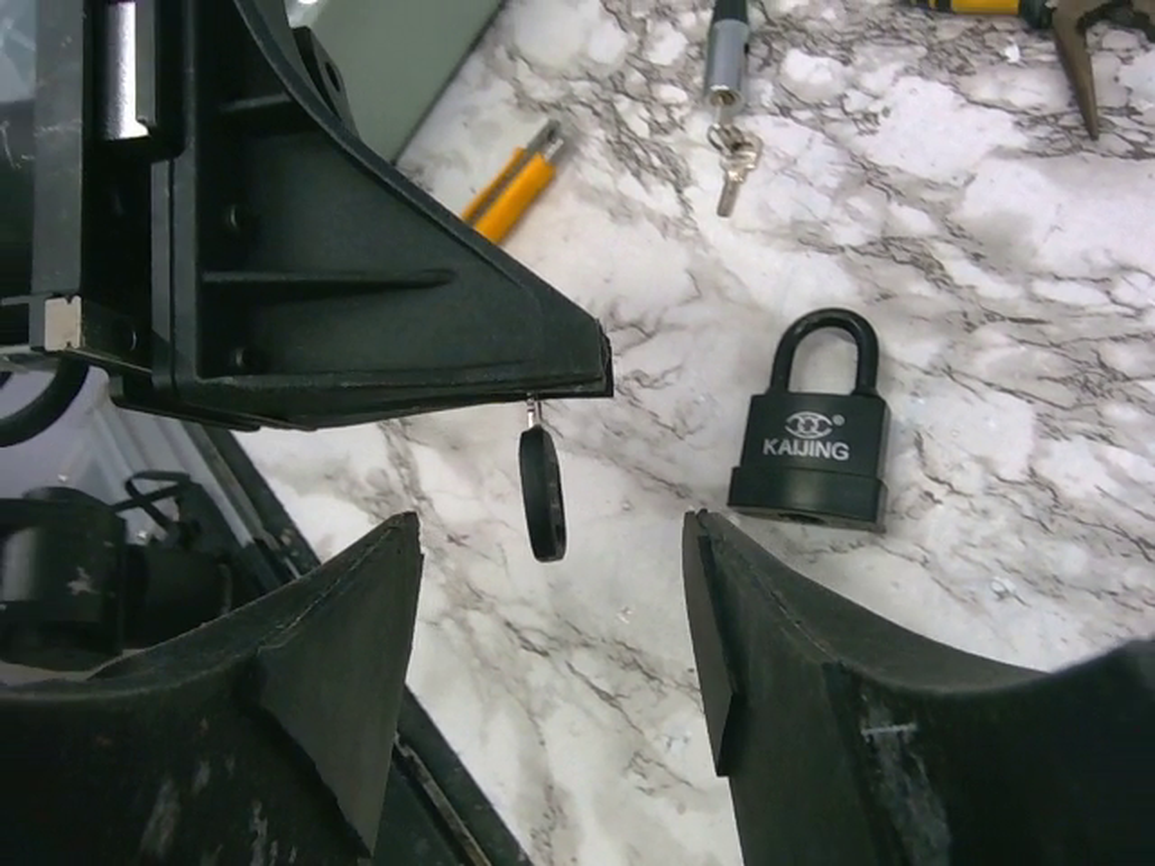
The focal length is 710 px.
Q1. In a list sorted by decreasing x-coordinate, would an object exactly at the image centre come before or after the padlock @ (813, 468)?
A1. after

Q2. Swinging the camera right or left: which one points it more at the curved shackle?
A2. right

